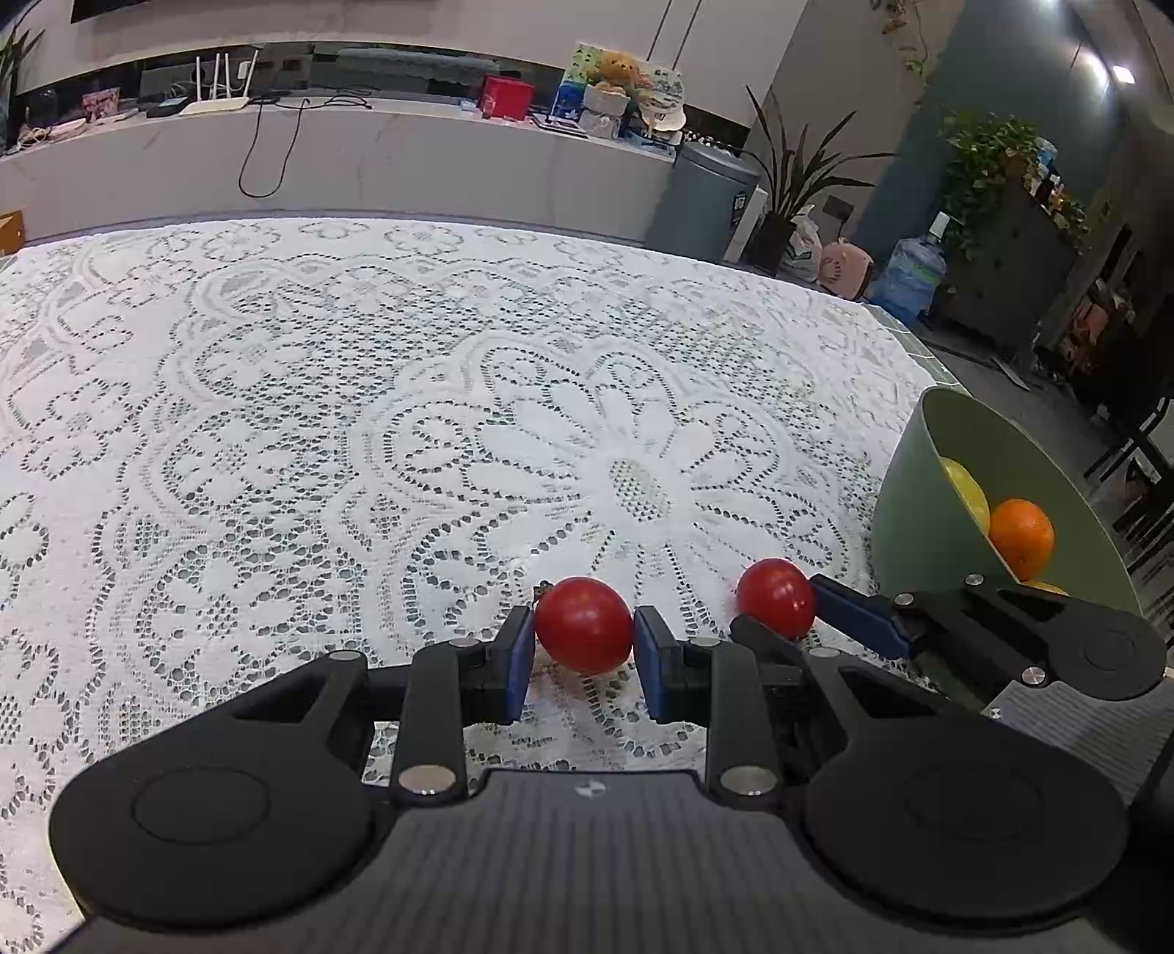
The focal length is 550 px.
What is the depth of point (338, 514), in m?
0.19
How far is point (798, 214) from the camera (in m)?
1.86
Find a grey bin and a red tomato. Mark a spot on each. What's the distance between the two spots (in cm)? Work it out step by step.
Grey bin: pixel (711, 187), depth: about 137.4 cm
Red tomato: pixel (580, 617), depth: about 14.8 cm
Gap in the image plane: about 96.8 cm
Depth gap = 137.4 - 14.8 = 122.6 cm
Total distance = sqrt(gap in the image plane^2 + depth gap^2) = sqrt(96.8^2 + 122.6^2) = 156.2 cm
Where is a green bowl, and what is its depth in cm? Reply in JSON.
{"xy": [927, 541], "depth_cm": 19.7}
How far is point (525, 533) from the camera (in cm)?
21.4
